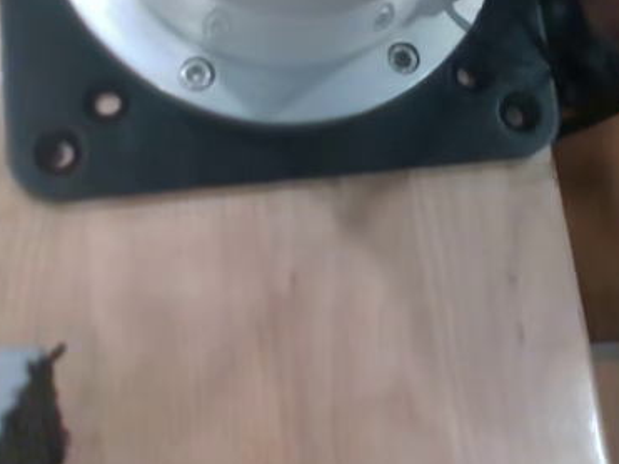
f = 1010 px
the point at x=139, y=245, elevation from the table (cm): 0
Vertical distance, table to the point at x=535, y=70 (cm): 0
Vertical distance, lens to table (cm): 26
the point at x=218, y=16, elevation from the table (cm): 3
